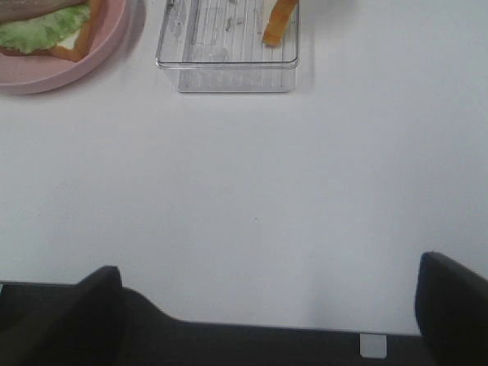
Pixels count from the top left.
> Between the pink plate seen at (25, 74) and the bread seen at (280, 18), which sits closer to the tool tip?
the bread
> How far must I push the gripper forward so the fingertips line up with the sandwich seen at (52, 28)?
34.8 cm
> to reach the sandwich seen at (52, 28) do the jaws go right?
no
